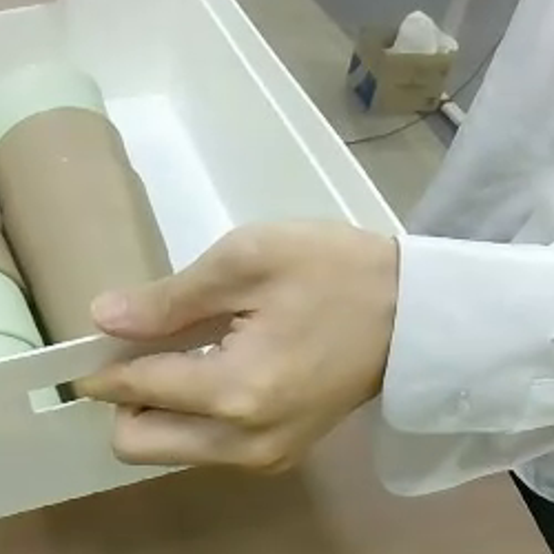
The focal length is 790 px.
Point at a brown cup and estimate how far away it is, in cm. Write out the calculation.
Pixel: (76, 213)
Opposite edges: (12, 244), (145, 190)
Apparent span = sqrt((145 - 12)^2 + (244 - 190)^2) = 144 px
Actual span ≈ 7.7 cm
Distance from the camera = focal length * actual span / apparent span = 790 * 7.7 / 144 = 42.2 cm
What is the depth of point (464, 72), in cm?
267.1
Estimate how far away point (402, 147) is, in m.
2.325
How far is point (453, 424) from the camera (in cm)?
31.9
